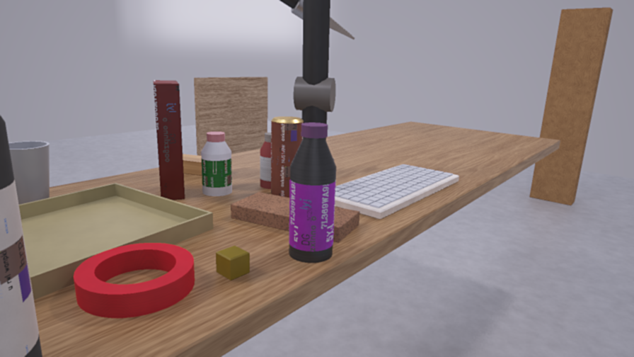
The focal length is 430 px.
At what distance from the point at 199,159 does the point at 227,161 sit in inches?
6.38

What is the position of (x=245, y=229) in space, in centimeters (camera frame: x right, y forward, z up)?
(-9.8, 59.6, -7.0)

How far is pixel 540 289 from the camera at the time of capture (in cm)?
186.8

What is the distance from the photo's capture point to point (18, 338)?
0.27m

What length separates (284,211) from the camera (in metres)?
0.61

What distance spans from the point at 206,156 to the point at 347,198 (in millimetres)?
243

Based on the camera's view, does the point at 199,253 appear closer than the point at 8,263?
No

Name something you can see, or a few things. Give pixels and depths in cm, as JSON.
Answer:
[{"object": "box", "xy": [169, 139], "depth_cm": 67.7}, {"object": "can", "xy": [284, 151], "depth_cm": 70.1}, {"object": "bottle", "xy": [312, 197], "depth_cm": 48.2}]

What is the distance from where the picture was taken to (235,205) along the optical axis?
24.64 inches

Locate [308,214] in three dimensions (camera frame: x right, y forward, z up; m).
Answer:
(-0.009, 0.487, -0.040)

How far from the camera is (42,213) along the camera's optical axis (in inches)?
24.29

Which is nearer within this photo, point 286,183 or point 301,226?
point 301,226

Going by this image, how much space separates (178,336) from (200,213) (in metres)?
0.25

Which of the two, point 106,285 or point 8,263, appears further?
point 106,285

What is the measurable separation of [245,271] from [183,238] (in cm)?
12.7

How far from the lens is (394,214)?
675mm

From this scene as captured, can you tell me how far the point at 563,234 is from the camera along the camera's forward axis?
2.50 m

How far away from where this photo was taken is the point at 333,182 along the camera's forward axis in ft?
1.61
